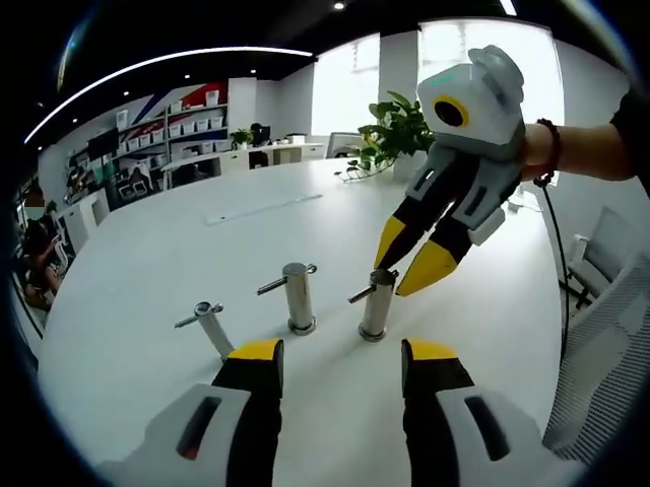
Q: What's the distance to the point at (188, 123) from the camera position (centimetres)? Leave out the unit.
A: 333.5
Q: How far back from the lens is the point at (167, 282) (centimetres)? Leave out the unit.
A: 22.4
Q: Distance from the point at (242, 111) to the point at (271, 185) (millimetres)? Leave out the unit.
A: 5081
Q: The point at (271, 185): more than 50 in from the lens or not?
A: no
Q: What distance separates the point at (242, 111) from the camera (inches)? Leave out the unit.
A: 160.2
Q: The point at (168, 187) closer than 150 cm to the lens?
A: no
